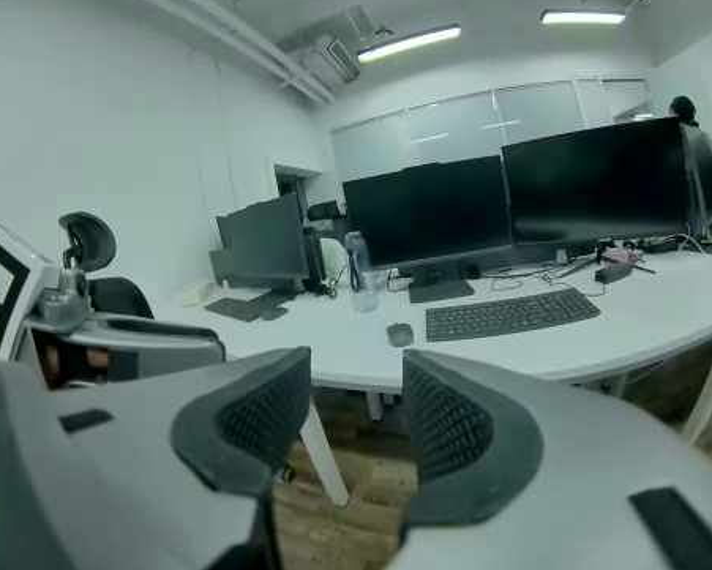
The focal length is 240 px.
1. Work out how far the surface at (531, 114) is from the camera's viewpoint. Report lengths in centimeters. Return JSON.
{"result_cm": 211.6}
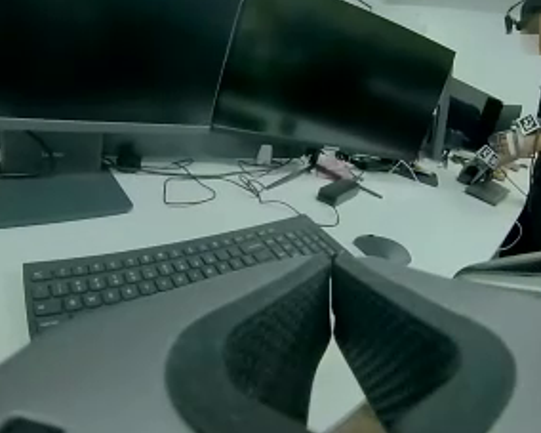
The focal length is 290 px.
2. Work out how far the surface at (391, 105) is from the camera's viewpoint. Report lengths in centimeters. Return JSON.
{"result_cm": 68.0}
